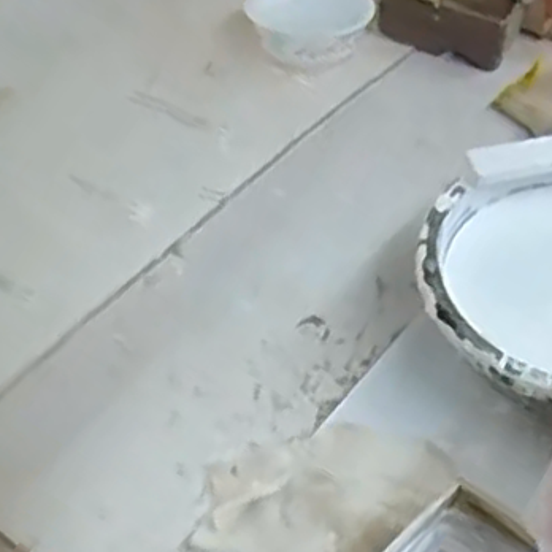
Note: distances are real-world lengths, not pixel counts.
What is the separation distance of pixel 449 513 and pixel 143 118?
479 mm

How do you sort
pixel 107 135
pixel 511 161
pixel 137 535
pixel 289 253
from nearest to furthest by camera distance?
pixel 137 535 → pixel 511 161 → pixel 289 253 → pixel 107 135

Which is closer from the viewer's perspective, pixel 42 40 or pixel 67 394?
pixel 67 394

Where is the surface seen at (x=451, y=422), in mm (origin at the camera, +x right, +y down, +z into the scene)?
(113, 95, 611)

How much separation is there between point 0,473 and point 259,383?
6.76 inches

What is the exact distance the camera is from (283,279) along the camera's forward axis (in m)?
0.723

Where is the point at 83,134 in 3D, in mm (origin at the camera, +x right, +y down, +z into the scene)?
(-154, -115, 813)

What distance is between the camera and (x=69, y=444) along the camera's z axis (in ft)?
2.072

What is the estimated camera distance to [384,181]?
0.793 m

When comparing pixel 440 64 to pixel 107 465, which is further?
pixel 440 64

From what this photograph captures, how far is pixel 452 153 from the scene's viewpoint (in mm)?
817

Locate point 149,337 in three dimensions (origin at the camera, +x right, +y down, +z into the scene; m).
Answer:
(-0.087, 0.043, 0.691)

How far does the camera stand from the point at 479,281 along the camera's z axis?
24.88 inches

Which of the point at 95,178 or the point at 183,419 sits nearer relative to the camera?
the point at 183,419

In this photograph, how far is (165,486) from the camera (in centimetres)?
61.7

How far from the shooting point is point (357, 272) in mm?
723

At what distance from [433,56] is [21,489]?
540 mm

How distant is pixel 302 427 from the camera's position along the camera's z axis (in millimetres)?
643

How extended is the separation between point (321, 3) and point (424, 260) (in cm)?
36.9

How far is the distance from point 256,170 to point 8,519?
0.326 m

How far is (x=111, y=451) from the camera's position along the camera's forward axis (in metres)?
0.631

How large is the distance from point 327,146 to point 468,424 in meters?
0.297

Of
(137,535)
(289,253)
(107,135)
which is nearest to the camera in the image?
(137,535)
